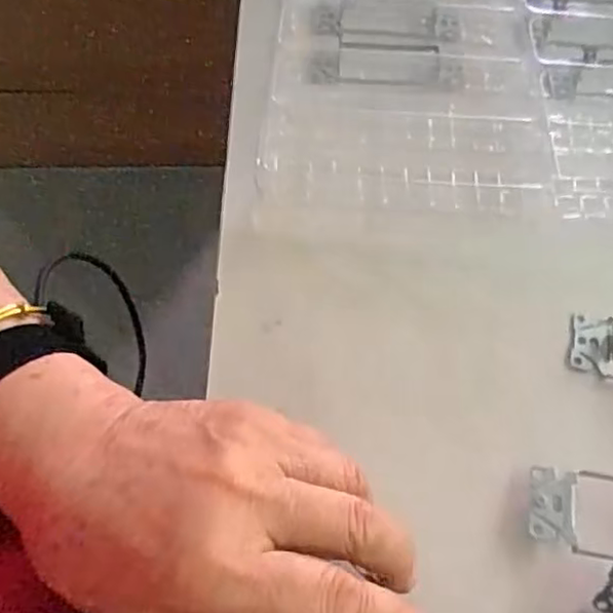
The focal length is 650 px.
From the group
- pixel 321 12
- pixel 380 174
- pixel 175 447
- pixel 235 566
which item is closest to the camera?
pixel 235 566

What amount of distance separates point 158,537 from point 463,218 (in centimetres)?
24.0

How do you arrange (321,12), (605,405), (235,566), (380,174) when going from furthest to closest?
(321,12)
(380,174)
(605,405)
(235,566)

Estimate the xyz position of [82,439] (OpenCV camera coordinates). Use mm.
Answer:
(-82, 48, 253)

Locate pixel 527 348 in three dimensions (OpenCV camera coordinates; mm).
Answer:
(117, 21, 338)

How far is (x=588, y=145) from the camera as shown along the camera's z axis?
39.6 centimetres

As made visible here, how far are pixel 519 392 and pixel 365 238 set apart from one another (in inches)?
4.66

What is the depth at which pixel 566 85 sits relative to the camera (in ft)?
1.368

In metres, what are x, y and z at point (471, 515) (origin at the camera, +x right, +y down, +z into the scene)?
(0.076, 0.094, 0.304)

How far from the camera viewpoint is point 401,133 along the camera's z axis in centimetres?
39.8

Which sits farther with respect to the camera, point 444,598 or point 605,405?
point 605,405

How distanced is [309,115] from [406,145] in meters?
0.067

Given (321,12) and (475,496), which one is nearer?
(475,496)

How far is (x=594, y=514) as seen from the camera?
0.984ft

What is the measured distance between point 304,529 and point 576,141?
0.300 metres

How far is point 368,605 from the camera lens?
0.236 m

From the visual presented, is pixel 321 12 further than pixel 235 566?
Yes

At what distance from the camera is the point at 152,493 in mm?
232

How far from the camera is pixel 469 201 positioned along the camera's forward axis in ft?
1.228

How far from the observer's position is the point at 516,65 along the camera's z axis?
0.401 meters

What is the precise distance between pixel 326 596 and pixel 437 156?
0.863 feet

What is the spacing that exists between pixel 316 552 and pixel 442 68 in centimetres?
31.8

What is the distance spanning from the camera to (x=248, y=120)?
0.378 meters
